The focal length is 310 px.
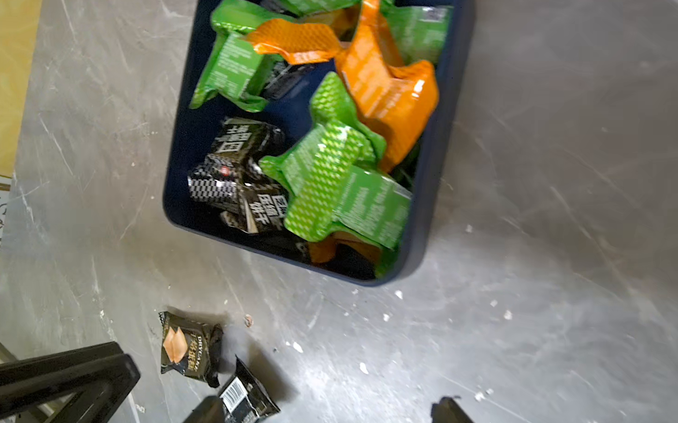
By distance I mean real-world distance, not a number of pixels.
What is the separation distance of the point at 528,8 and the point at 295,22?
148mm

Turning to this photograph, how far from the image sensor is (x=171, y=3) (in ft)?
1.10

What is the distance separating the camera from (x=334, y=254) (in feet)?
0.71

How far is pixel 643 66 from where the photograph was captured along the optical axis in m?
0.18

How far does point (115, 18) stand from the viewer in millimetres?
373

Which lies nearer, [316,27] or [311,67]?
[316,27]

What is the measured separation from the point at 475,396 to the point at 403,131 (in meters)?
0.15

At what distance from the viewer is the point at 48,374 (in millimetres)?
130

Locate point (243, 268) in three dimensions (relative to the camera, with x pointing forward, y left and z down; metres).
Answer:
(0.263, 0.083, 0.047)

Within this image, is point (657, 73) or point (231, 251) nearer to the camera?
point (657, 73)

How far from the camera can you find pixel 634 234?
172 mm

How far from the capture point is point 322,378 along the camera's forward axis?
8.82 inches

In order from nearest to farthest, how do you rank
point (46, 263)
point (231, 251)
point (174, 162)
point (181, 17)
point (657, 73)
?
point (657, 73), point (174, 162), point (231, 251), point (181, 17), point (46, 263)

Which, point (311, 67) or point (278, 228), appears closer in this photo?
point (278, 228)

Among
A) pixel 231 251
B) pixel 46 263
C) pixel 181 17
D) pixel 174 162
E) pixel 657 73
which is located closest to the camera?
pixel 657 73

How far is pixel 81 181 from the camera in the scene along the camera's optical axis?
1.208ft

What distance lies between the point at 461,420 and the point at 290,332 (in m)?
0.18

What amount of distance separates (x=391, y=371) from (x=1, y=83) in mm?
683

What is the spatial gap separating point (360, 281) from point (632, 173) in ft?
0.50

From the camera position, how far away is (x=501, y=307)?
7.44 inches

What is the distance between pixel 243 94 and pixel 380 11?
0.355ft

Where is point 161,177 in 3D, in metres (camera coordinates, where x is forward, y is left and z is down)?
(0.314, 0.184, -0.032)

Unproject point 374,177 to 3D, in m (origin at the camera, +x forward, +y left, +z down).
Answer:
(0.179, -0.019, -0.017)
